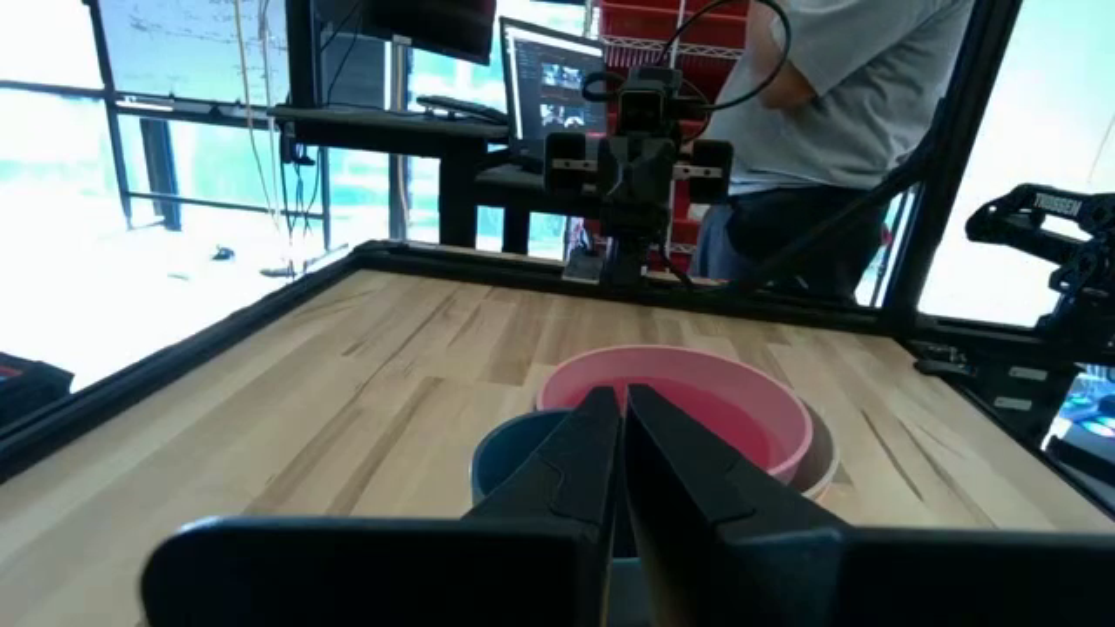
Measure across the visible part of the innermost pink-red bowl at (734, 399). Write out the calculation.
Actual size ≈ 14.8 cm
Edge pixels: (564, 364), (811, 437)
Size in the image = √((811 - 564)² + (437 - 364)²) = 258 px
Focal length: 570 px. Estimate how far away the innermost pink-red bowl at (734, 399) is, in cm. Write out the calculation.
Depth = focal length · actual size / size in the image = 570 · 14.8 / 258 = 32.7 cm
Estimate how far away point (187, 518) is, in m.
0.32
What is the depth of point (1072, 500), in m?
0.43
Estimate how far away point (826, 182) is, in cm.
82.4
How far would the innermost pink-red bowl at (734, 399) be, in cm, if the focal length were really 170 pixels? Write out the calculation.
Depth = focal length · actual size / size in the image = 170 · 14.8 / 258 = 9.8 cm
